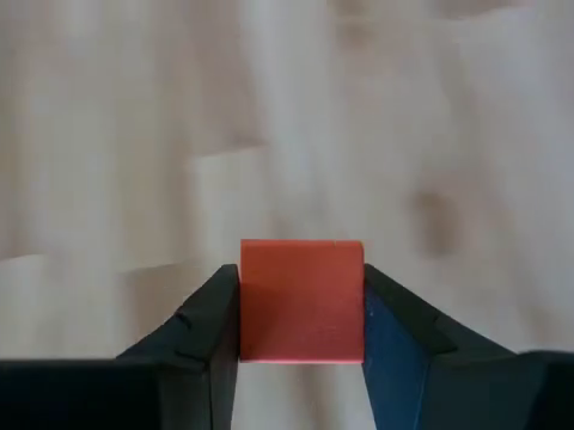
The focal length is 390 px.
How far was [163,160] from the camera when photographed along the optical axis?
19.1 centimetres

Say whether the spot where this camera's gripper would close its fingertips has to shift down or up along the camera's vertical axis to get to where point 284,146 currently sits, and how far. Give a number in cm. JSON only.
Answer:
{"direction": "up", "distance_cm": 5.4}

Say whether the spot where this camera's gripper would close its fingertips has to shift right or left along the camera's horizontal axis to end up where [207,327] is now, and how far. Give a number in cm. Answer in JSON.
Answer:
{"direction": "left", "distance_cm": 1.7}

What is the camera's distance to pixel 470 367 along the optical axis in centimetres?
5.7

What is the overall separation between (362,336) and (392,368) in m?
0.015

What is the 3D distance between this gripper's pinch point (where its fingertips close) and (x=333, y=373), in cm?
8.0

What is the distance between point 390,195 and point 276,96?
0.243 feet

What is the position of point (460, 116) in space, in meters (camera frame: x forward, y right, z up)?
(0.189, 0.082, 0.047)

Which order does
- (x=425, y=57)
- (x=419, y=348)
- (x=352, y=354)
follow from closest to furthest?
1. (x=419, y=348)
2. (x=352, y=354)
3. (x=425, y=57)

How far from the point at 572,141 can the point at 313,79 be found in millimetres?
123

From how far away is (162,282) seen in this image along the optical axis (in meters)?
0.180

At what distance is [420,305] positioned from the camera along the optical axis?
82mm

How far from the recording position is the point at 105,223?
0.187 meters

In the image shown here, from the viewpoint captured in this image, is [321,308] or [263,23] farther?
[263,23]

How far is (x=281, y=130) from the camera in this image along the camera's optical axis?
0.192m

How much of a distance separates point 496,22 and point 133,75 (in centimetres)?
18.6

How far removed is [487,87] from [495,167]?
0.040 meters

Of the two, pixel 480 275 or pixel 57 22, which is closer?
pixel 480 275

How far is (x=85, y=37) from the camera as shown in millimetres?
206

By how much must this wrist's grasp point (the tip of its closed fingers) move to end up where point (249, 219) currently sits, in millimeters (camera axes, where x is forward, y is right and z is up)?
(74, -21, 18)

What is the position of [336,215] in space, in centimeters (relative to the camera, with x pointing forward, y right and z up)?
(18.3, 2.3, 0.0)

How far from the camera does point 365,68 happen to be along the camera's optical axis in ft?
0.642

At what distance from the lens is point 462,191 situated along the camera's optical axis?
0.183m

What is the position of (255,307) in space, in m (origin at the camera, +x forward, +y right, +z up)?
(0.091, -0.008, -0.022)

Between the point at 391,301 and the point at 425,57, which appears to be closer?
the point at 391,301

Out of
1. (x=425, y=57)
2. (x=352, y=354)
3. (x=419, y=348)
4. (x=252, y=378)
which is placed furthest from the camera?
(x=425, y=57)
